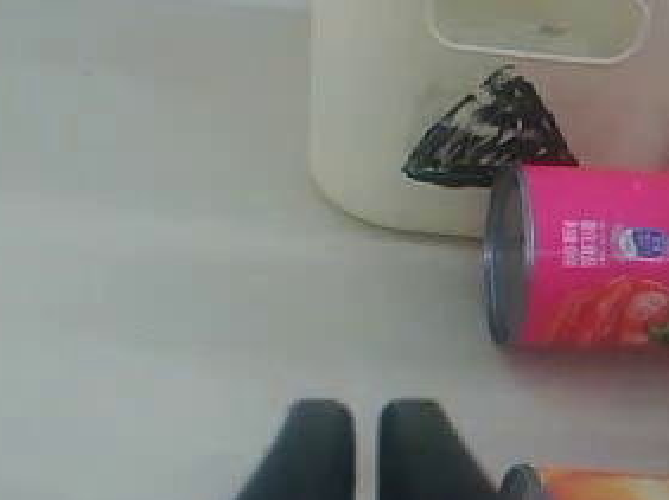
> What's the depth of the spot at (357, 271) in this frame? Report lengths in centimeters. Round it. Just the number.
47
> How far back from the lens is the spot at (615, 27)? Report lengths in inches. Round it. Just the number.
17
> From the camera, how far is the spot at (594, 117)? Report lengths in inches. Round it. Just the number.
17
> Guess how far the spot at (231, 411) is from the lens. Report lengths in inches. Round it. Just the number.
15
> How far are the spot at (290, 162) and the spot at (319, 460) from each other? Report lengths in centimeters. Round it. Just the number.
44
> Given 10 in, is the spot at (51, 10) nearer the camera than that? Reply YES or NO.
NO
